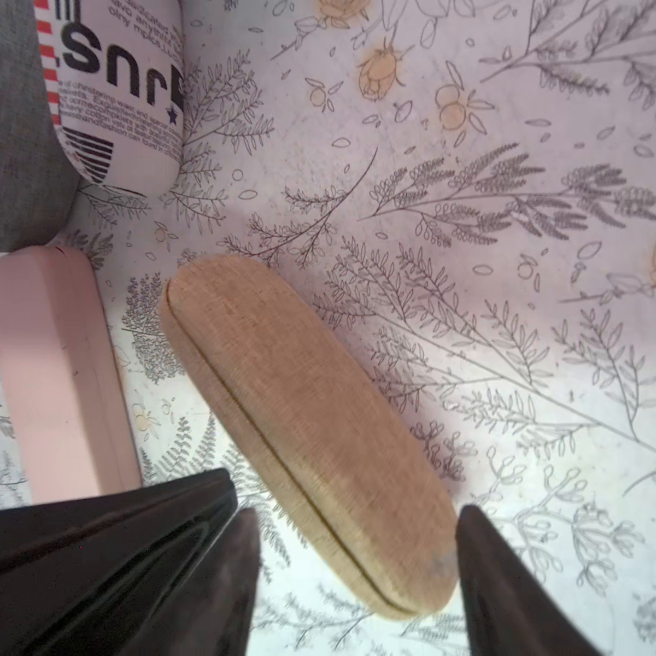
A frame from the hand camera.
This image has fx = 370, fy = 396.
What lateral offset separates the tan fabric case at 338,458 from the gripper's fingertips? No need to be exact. 7 millimetres to the left.
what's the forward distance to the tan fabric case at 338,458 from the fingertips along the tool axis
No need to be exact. 33 millimetres.
